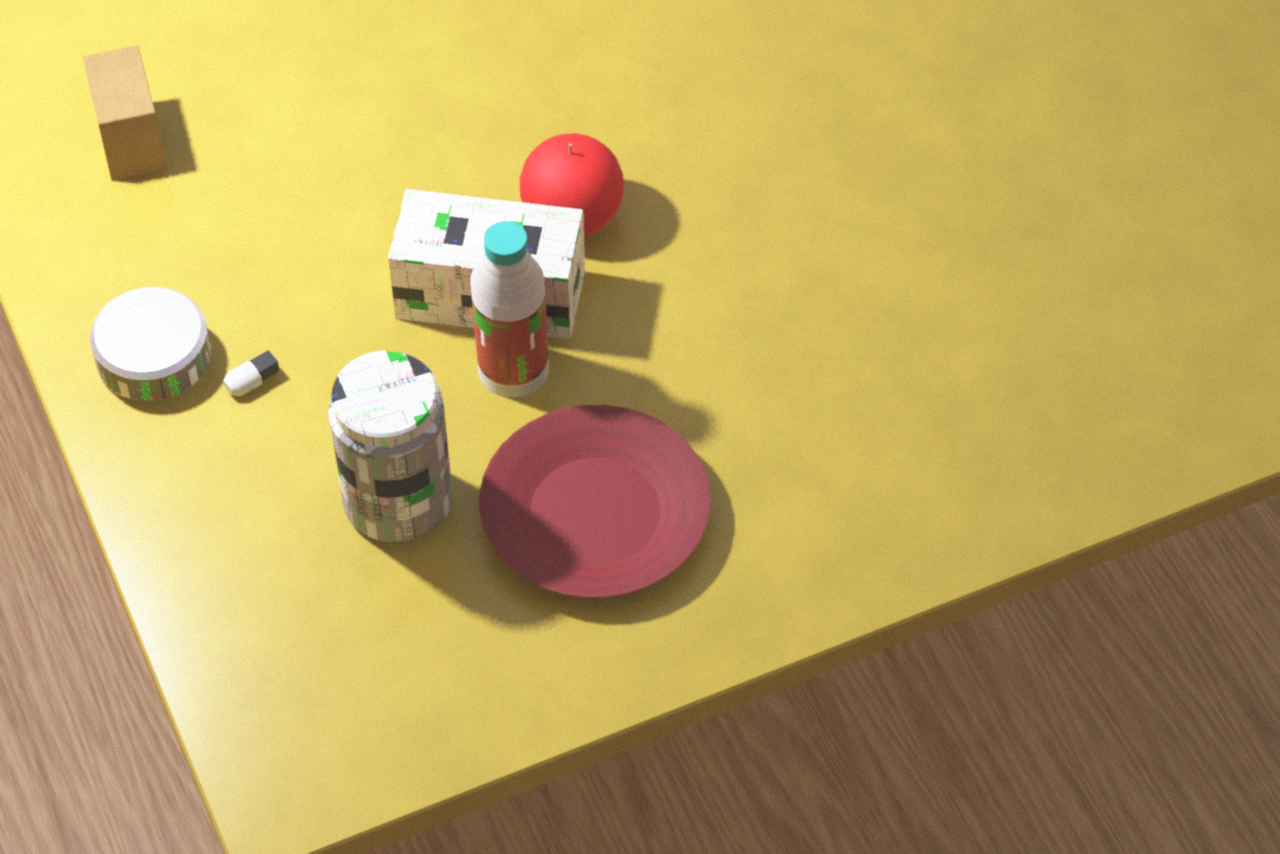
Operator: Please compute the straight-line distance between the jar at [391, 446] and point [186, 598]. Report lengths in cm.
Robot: 20 cm
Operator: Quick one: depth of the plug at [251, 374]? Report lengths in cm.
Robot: 214 cm
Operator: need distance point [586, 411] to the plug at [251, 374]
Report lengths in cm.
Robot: 25 cm
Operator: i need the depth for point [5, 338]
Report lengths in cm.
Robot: 303 cm
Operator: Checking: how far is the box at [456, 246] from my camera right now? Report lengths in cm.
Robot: 214 cm
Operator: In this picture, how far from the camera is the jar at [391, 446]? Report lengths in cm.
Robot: 198 cm
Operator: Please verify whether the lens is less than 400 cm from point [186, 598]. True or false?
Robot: True
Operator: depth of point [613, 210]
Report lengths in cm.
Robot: 221 cm
